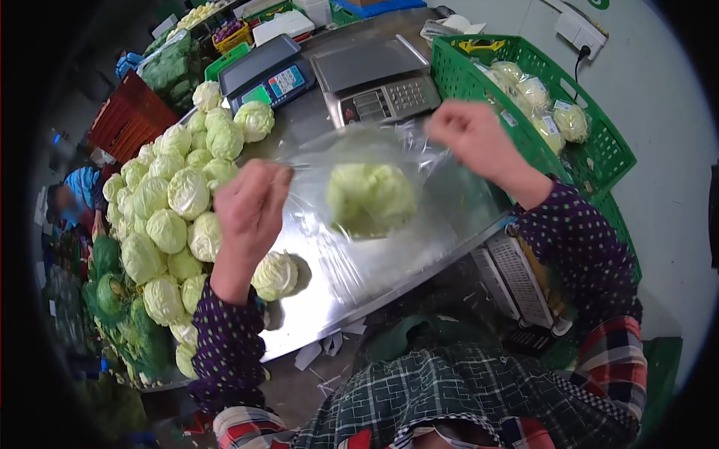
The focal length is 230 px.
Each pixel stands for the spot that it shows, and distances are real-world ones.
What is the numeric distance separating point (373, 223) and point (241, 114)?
0.569 metres

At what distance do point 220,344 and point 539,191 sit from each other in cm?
40.6

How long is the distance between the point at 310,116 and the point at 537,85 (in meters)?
0.769

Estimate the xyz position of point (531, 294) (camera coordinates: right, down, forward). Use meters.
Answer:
(0.673, 0.338, 0.809)

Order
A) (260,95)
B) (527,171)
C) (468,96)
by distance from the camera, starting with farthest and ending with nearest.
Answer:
(260,95), (468,96), (527,171)

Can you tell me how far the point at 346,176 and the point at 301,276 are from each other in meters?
0.334

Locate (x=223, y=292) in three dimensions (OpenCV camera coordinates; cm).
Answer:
(-16.2, 7.8, 19.1)

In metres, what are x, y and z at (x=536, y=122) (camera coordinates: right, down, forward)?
(0.457, -0.278, 0.508)

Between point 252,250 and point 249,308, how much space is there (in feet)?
0.271

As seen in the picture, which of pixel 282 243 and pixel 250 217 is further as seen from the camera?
pixel 282 243

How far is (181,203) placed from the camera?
42.1 cm

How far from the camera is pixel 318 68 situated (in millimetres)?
598

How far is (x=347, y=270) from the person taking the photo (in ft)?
1.775

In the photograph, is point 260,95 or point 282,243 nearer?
point 282,243

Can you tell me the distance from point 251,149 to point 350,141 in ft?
1.187

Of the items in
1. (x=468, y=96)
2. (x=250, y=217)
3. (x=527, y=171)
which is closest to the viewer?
(x=250, y=217)

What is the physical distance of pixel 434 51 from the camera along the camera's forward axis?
0.551 m

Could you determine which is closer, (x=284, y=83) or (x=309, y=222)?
(x=309, y=222)

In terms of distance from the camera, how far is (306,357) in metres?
1.148

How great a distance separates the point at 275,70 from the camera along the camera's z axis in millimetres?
644

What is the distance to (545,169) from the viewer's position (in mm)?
372

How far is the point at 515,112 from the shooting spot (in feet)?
1.255

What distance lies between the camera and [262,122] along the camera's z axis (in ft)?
1.967
